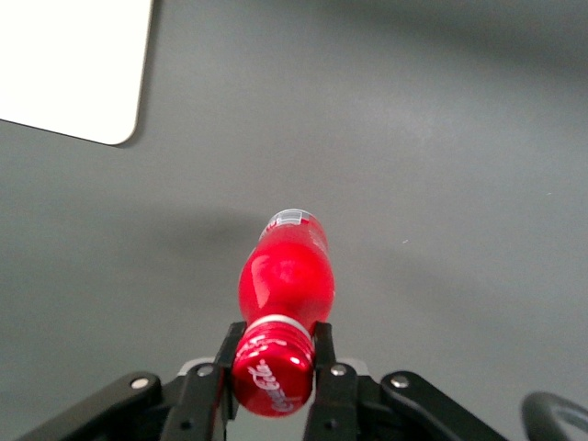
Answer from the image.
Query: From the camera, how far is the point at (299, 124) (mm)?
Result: 460 mm.
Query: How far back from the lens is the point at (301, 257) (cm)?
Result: 17.0 cm.
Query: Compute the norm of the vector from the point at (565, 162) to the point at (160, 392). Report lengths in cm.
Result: 54.2 cm.
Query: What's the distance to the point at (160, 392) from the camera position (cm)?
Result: 10.5 cm.
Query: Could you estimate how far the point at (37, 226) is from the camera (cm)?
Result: 49.7 cm.
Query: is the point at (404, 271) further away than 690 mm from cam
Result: No.
